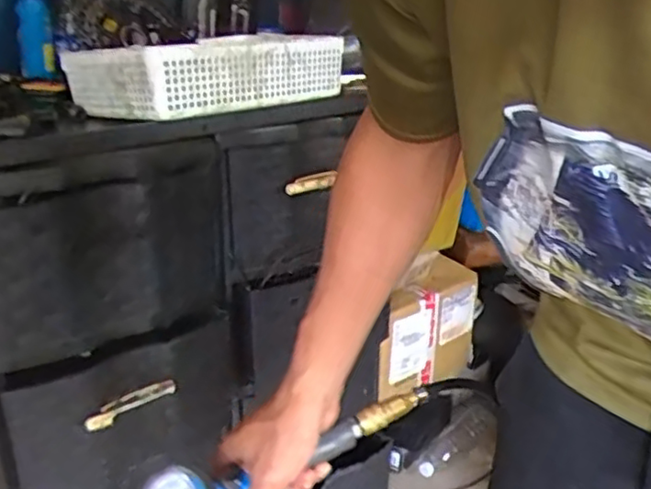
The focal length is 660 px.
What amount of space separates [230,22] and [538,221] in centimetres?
92.9

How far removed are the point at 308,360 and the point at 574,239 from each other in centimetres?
28.1

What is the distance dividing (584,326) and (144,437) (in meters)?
0.601

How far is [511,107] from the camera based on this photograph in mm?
287

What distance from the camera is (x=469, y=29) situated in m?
0.264

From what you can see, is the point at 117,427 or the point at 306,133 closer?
the point at 117,427

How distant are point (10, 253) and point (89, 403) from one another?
0.204 m

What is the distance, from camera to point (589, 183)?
0.269 m

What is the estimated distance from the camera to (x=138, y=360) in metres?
0.837

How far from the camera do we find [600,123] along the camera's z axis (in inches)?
9.77

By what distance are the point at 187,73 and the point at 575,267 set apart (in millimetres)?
573

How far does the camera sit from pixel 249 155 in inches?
36.04

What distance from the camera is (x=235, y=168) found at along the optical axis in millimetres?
908

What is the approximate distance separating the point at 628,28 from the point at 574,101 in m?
0.040

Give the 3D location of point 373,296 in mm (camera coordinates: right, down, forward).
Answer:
(39, 42, 528)

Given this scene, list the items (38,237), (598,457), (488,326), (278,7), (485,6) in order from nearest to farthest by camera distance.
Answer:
(485,6)
(598,457)
(38,237)
(278,7)
(488,326)

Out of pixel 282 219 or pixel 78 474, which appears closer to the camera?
pixel 78 474

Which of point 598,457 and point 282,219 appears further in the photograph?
point 282,219

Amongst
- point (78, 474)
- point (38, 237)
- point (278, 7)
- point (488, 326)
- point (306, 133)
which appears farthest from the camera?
point (488, 326)

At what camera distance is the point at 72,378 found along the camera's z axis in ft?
2.576

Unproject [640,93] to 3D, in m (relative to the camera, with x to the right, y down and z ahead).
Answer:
(0.112, -0.054, 0.228)

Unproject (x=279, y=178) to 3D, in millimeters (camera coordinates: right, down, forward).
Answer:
(-67, -96, 963)

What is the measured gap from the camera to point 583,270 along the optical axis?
318 millimetres
